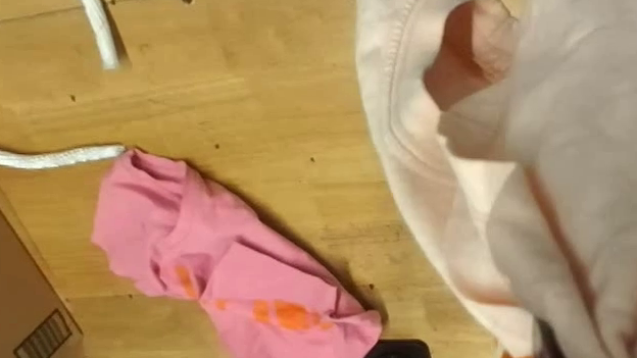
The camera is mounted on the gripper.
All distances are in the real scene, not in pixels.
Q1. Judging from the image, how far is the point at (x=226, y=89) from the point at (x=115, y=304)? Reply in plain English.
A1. The distance is about 32.6 cm.

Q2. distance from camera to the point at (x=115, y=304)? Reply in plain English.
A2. Somewhere near 88.3 cm.

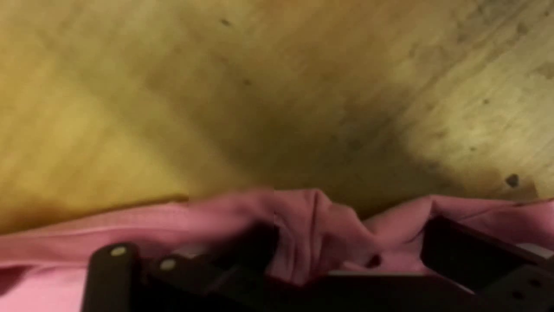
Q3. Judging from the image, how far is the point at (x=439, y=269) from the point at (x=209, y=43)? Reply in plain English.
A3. The distance is about 12.2 cm.

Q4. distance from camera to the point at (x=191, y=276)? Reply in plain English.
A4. Somewhere near 9.5 cm.

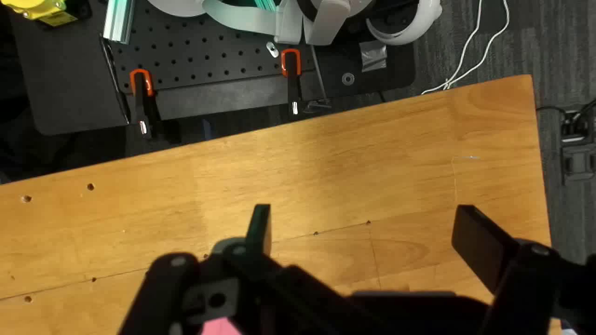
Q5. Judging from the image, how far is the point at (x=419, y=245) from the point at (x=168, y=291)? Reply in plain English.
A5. The distance is about 39.9 cm.

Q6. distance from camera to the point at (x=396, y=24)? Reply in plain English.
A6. Somewhere near 42.5 cm.

